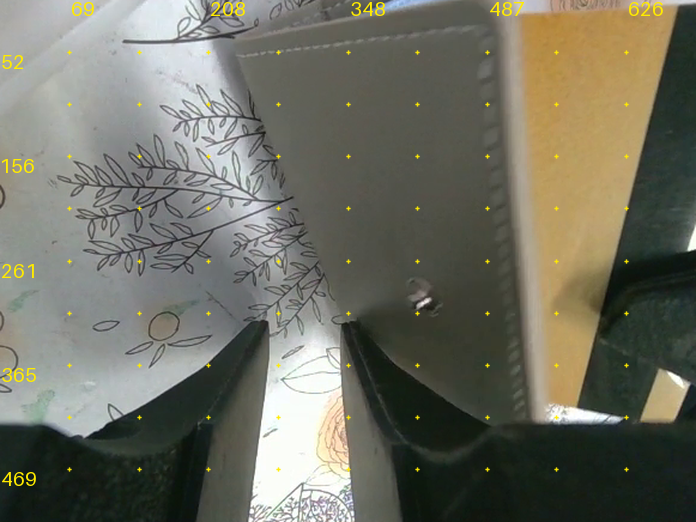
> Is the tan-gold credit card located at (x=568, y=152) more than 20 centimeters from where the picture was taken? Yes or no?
No.
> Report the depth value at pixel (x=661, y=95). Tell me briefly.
Depth: 7.7 centimeters.
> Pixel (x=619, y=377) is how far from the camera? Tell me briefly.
Depth: 10.9 centimeters.
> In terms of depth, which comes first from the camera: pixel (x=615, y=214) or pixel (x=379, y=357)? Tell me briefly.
Going with pixel (x=615, y=214).
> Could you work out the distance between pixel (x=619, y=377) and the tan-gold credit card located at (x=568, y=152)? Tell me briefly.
Approximately 5.2 centimeters.
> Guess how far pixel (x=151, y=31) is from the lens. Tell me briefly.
It's roughly 11.0 centimeters from the lens.
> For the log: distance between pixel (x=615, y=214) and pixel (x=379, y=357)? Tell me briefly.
About 5.2 centimeters apart.
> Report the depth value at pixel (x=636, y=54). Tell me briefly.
It's 7.5 centimeters away.
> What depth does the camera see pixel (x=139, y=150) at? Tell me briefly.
About 11.6 centimeters.
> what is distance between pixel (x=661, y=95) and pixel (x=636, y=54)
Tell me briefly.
Estimated: 0.7 centimeters.
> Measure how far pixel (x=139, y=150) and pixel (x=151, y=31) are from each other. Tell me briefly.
Roughly 2.6 centimeters in a straight line.
